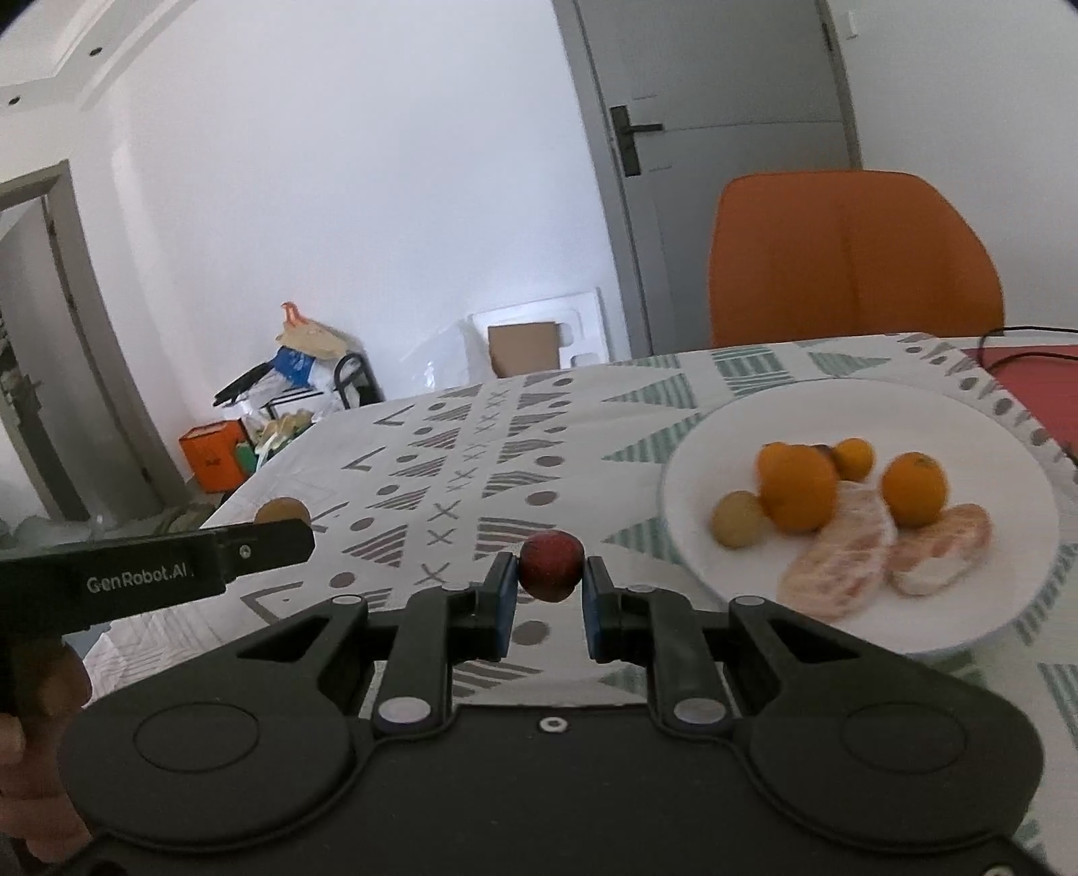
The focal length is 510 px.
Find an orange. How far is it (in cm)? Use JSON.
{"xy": [915, 482], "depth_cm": 19.9}
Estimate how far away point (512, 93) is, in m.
1.347
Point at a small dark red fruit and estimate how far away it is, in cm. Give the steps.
Position in the image: (552, 558)
Edge pixels: (545, 601), (555, 530)
Size in pixels = sqrt((555 - 545)^2 + (601 - 530)^2) = 72 px
Physical size: about 2.0 cm
Depth = focal length * physical size / size in pixels = 510 * 2.0 / 72 = 14.2 cm
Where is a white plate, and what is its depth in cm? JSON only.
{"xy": [960, 622], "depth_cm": 14.0}
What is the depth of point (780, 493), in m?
0.223
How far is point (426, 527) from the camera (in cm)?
31.0
